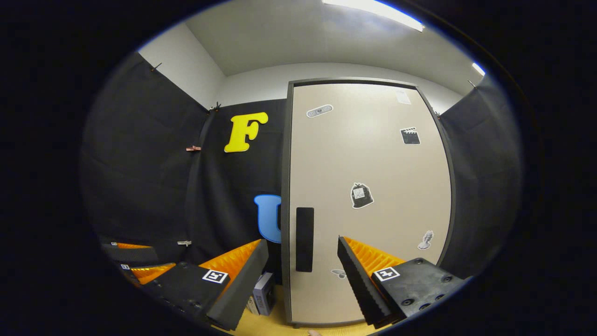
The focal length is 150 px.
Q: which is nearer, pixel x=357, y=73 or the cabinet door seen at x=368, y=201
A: The cabinet door seen at x=368, y=201 sits closer.
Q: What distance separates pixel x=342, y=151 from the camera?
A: 0.287 meters or so.
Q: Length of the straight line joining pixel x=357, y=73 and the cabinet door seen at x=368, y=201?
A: That's roughly 1.842 meters.
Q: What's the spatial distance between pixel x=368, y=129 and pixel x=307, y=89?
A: Estimated: 0.205 meters.
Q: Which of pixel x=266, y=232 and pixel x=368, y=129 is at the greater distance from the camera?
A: I'd go with pixel x=266, y=232.
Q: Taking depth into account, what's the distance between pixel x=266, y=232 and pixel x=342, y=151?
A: My estimate is 0.655 meters.
